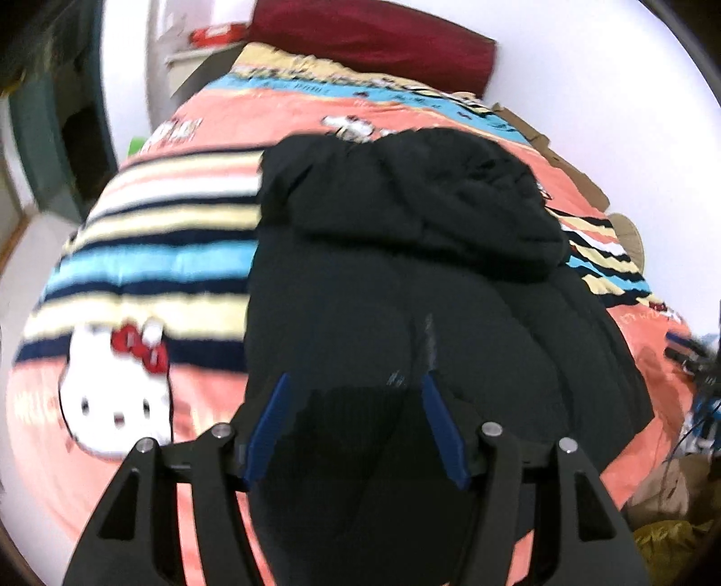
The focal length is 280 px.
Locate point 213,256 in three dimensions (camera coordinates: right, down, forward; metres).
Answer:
(-0.164, -0.053, 0.281)

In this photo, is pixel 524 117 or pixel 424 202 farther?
pixel 524 117

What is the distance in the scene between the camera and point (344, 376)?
0.184 metres

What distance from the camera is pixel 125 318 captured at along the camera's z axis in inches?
8.16

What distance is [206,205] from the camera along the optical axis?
0.327m

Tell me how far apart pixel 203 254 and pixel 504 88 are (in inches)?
74.06

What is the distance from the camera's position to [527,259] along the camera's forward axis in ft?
0.844

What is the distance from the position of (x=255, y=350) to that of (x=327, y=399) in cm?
6.5

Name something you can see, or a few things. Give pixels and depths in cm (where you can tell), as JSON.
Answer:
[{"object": "black hooded padded jacket", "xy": [406, 289], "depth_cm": 24.8}, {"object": "floor", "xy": [30, 278]}]

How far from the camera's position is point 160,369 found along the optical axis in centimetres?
18.9

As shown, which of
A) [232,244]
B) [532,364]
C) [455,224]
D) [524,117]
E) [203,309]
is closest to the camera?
[532,364]

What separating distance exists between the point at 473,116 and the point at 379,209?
4.301 ft

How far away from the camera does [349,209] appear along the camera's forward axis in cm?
25.8

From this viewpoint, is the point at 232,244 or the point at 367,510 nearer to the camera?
the point at 367,510

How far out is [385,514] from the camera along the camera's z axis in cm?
12.6

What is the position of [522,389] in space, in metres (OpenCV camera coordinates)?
(0.134, 0.070, 0.189)

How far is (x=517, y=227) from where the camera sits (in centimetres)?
24.5

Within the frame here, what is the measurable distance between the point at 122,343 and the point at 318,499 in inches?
8.78
